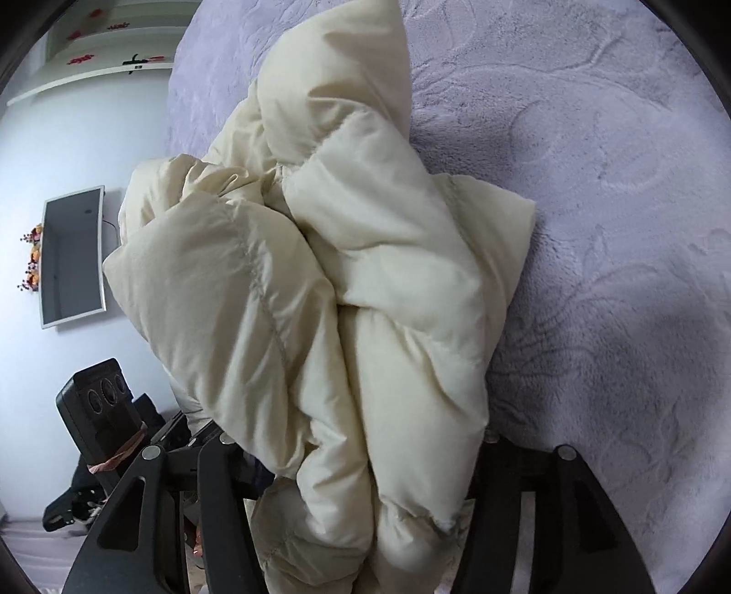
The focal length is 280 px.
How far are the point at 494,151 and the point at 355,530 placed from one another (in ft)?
0.39

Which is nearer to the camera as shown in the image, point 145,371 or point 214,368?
point 214,368

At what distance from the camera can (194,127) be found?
328 millimetres

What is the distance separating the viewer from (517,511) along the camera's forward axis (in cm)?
4.8

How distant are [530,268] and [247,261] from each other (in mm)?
77

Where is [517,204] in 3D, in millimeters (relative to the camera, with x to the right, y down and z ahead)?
(43, -29, 63)

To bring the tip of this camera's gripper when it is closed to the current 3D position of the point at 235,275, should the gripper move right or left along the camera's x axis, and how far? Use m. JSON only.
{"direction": "left", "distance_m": 0.031}

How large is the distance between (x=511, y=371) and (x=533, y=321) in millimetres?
19

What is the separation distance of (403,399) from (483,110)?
8.9 cm

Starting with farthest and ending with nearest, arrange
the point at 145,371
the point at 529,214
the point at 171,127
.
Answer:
the point at 145,371 → the point at 171,127 → the point at 529,214

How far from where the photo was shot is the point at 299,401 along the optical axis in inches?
2.66

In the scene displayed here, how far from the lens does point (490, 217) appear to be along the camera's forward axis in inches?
2.54

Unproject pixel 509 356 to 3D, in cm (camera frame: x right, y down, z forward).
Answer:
(4.9, 1.4, 8.1)

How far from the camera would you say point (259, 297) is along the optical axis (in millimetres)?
64

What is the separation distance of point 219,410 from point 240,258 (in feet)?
0.13

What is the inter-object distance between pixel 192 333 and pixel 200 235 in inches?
0.96

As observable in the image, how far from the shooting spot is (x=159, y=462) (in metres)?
0.06

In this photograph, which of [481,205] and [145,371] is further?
[145,371]

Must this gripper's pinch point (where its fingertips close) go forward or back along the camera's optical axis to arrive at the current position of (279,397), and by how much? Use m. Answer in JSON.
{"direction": "back", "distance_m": 0.063}

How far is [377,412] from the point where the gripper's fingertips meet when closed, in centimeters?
6.6

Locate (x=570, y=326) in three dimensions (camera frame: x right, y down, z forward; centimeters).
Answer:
(6.1, 0.4, 6.4)

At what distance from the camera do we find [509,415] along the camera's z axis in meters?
0.08

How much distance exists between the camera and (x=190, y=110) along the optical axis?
0.37 metres

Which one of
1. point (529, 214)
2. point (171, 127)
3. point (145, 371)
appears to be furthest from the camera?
point (145, 371)

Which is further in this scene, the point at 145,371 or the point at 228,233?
the point at 145,371

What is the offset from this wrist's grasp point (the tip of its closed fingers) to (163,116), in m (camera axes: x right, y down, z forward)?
(-0.783, -0.823, 0.582)

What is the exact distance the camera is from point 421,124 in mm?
84
